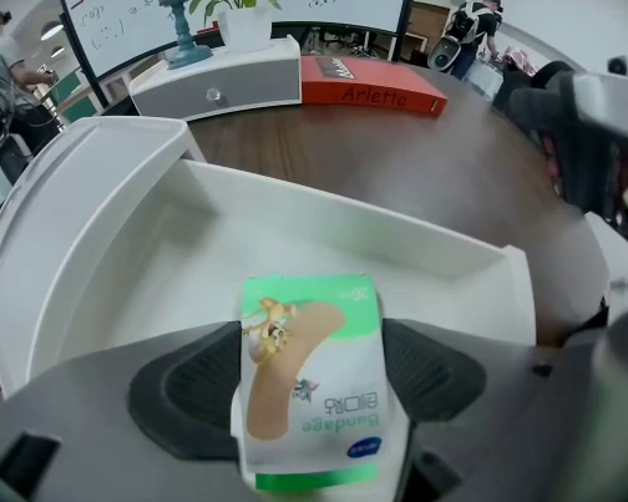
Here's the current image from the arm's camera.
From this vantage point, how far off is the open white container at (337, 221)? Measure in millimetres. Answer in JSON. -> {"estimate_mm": 95}
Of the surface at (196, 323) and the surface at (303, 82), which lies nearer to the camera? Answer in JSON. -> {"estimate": "surface at (196, 323)"}
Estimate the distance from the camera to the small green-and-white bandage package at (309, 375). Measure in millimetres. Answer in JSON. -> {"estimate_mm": 82}
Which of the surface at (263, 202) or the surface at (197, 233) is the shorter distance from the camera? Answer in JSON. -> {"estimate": "surface at (263, 202)"}
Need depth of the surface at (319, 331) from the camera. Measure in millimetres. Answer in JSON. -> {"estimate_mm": 90}
